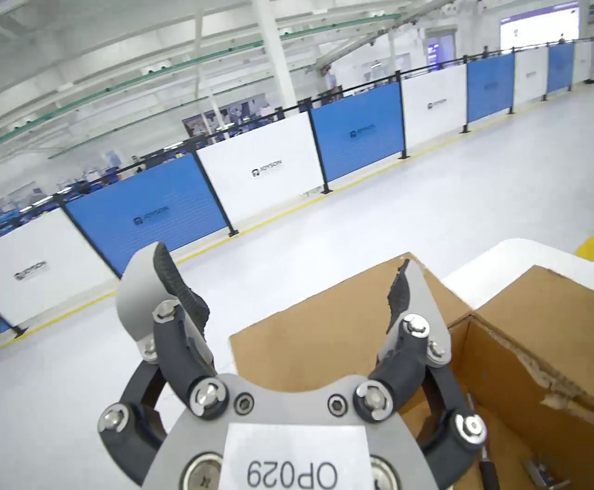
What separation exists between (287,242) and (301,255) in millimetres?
327

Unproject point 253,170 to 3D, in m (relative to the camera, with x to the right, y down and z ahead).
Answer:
(-0.423, -0.974, 2.702)

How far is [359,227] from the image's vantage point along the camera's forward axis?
208.5cm

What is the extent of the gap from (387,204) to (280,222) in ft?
3.98

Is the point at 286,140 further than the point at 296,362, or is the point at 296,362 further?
the point at 286,140

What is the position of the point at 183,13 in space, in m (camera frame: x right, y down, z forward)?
(-2.019, -4.537, 3.875)

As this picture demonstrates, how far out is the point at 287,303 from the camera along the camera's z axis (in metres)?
1.55

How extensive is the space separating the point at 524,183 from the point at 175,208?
3.47 meters

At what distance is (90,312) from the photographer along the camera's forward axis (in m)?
2.30

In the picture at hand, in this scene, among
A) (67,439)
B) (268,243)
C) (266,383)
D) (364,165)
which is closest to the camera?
(266,383)

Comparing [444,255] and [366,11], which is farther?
[366,11]

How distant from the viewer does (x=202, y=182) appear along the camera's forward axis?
2536 mm

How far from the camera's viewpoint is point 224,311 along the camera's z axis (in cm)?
168.5

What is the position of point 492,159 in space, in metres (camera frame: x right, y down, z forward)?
(2.294, -1.018, 2.350)

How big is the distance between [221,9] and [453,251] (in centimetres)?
585.0

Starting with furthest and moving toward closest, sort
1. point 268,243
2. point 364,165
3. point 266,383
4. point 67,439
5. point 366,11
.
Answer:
point 366,11
point 364,165
point 268,243
point 67,439
point 266,383

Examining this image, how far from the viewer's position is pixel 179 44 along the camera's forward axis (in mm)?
4387

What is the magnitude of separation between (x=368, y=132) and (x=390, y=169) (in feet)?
1.94

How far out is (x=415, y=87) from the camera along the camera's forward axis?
2.89 m

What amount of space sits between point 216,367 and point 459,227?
194.4 centimetres

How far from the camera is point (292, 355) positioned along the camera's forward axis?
0.896ft

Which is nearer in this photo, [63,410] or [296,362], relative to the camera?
[296,362]

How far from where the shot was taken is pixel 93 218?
2.29 metres
